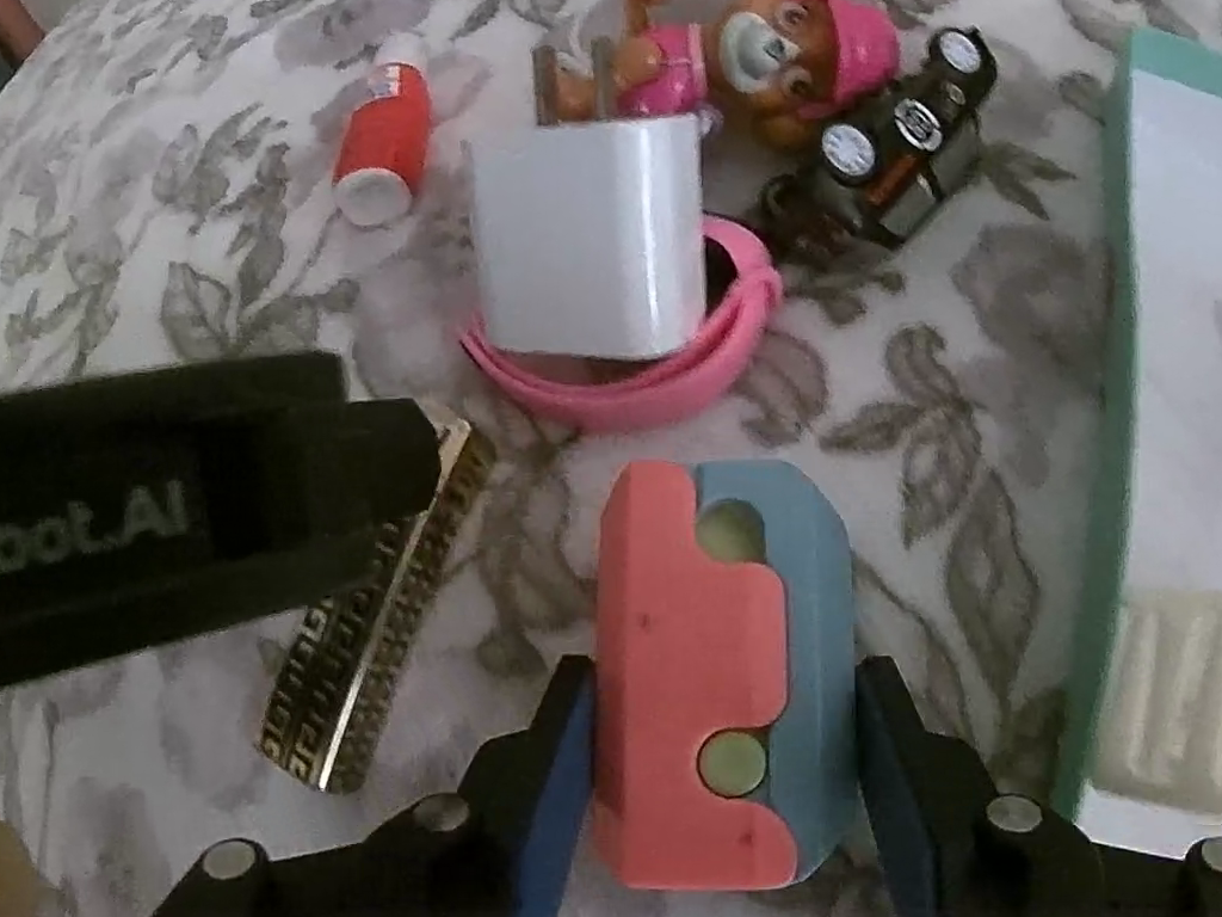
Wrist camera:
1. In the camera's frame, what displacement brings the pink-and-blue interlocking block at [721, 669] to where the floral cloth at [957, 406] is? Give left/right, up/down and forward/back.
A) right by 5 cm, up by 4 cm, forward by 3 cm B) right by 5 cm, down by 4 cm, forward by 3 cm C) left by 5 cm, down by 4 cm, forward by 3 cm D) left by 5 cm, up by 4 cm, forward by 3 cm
A) right by 5 cm, up by 4 cm, forward by 3 cm
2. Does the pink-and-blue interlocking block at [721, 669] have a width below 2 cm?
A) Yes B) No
B) No
